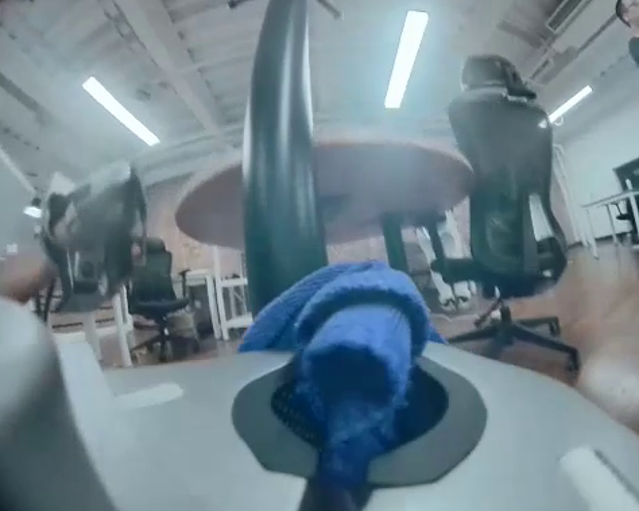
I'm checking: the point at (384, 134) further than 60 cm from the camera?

No.

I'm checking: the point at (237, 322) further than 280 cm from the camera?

No.

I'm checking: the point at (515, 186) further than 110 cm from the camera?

No.

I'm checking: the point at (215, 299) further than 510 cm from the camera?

No.

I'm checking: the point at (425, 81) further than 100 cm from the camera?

Yes.

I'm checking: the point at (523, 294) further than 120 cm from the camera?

No.

